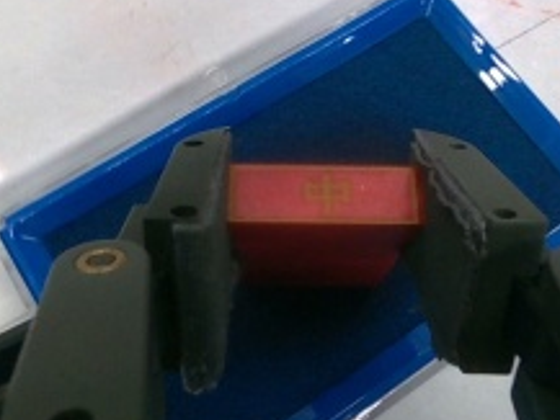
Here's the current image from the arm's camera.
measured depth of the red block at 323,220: 10.0 cm
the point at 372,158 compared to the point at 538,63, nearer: the point at 372,158
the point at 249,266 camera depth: 11.9 cm
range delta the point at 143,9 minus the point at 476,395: 3.7 cm
